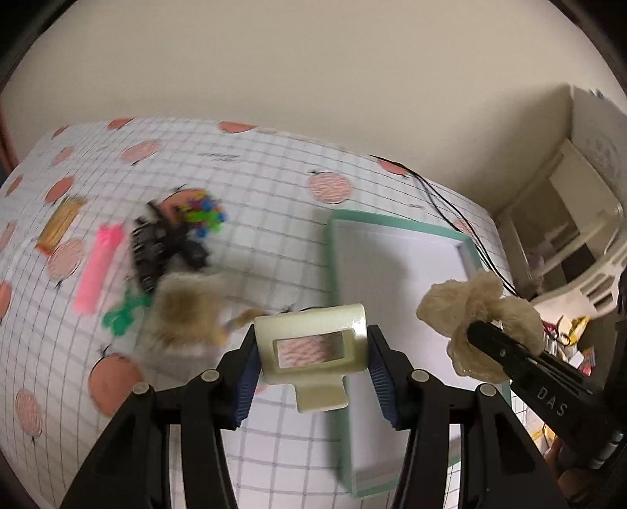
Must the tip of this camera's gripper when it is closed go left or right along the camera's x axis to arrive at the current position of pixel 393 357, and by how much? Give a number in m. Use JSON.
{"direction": "right", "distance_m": 0.033}

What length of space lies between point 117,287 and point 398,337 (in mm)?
302

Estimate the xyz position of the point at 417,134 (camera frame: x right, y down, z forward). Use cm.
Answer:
(20.2, -26.1, 38.1)

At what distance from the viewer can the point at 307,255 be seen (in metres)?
0.261

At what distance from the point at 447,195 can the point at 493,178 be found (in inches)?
6.62

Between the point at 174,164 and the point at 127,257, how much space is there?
0.162 meters

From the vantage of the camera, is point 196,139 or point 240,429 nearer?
point 240,429

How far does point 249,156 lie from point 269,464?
1.242 feet

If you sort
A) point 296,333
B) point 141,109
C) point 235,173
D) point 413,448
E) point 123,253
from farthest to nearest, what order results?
point 141,109
point 235,173
point 123,253
point 296,333
point 413,448

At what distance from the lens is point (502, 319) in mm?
134

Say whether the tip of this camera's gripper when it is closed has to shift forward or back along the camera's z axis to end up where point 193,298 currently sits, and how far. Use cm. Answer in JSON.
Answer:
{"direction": "forward", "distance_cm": 4.7}

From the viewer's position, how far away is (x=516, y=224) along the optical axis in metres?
0.456

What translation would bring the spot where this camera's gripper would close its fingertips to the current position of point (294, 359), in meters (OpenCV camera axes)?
(-0.016, 0.045, 0.074)

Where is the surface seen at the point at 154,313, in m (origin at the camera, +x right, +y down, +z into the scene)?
(-0.126, 0.035, 0.160)

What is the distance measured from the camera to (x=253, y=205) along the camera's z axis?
27.9 cm

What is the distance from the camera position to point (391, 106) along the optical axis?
1.132 feet

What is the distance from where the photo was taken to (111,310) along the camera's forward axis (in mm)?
177

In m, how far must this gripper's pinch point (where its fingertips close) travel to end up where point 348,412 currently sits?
0.095

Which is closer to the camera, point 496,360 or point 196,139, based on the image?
point 496,360

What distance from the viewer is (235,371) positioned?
8.1 centimetres

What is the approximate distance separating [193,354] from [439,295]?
202 millimetres

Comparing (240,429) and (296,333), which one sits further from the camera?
(240,429)

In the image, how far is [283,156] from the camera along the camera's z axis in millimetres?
337

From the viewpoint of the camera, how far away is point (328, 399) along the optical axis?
96 millimetres

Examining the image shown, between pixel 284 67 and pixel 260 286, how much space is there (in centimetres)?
36.9

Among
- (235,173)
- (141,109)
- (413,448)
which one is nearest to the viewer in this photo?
(413,448)

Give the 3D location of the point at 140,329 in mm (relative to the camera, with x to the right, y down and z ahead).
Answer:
(-163, 57, 180)
